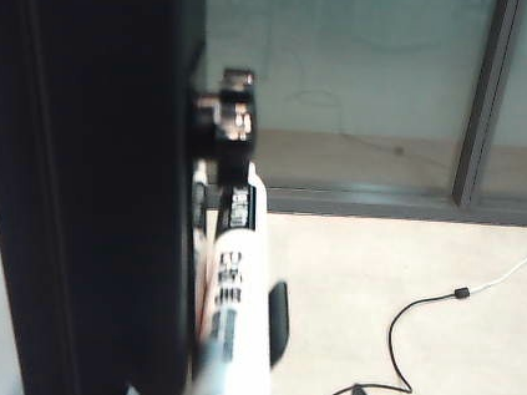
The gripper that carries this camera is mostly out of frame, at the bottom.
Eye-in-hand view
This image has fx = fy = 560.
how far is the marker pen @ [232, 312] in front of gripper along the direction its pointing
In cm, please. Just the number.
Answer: 2.6
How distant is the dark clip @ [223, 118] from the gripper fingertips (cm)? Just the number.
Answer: 4.7
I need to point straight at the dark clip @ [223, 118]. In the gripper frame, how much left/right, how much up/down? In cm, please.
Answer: 0.5 left, 3.9 up
